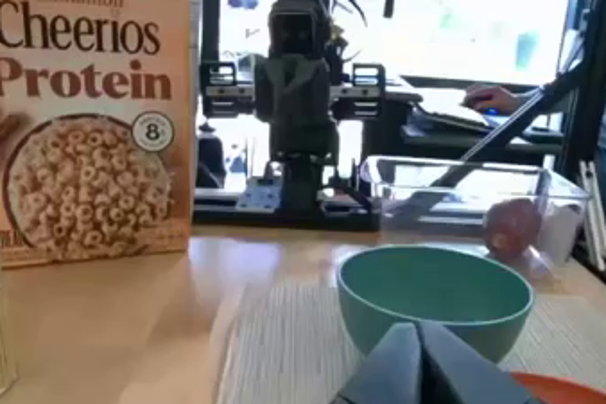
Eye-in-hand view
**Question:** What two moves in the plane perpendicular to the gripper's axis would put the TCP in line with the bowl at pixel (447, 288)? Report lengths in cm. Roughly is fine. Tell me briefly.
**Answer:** Shift 6 centimeters right and 14 centimeters down.

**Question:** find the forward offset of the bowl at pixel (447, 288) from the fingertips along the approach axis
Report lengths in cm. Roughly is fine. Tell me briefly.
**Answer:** Looks like 33 centimeters.

